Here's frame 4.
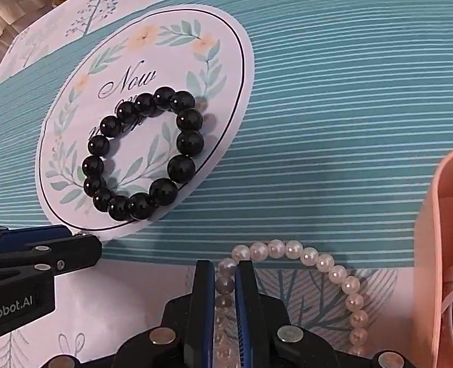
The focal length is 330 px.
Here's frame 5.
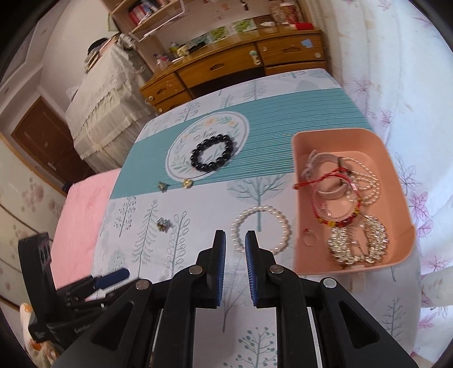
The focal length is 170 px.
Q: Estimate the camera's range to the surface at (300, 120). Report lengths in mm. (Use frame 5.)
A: 284 millimetres
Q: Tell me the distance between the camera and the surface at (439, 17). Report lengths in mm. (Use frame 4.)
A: 152 millimetres
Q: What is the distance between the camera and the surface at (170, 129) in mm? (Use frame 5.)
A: 461 millimetres
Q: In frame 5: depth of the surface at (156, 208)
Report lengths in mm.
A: 315 millimetres
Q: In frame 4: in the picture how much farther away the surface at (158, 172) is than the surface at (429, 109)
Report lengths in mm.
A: 52 millimetres
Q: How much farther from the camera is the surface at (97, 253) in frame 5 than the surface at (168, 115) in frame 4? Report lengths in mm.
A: 132 millimetres
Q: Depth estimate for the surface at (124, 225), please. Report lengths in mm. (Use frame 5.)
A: 335 millimetres
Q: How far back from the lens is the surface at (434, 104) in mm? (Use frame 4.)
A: 138 millimetres
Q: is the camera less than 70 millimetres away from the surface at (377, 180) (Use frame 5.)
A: no
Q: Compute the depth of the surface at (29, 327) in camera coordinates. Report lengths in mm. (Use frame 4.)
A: 192 millimetres
